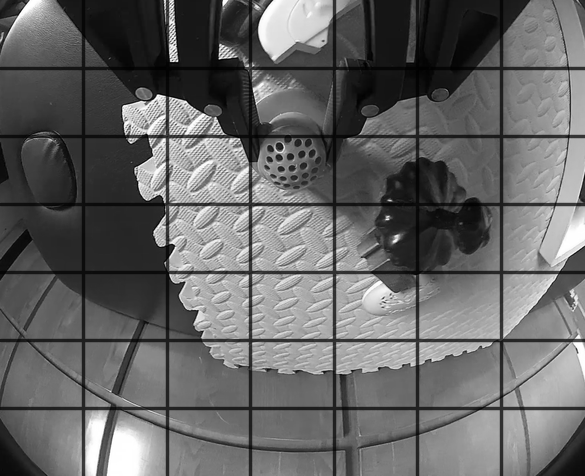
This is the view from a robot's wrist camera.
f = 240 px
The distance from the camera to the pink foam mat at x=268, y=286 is 0.206 m.
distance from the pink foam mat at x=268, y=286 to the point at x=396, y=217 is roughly 0.133 m
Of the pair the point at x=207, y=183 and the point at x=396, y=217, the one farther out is the point at x=207, y=183.
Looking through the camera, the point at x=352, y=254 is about 0.178 m away.
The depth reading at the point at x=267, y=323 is 0.244 m.
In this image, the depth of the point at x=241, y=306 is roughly 0.227 m.
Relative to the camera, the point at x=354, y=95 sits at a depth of 0.069 m.
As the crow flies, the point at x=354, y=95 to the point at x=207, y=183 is 0.110 m.
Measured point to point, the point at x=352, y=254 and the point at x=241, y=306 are 0.123 m apart.
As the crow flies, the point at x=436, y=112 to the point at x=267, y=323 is 0.244 m.
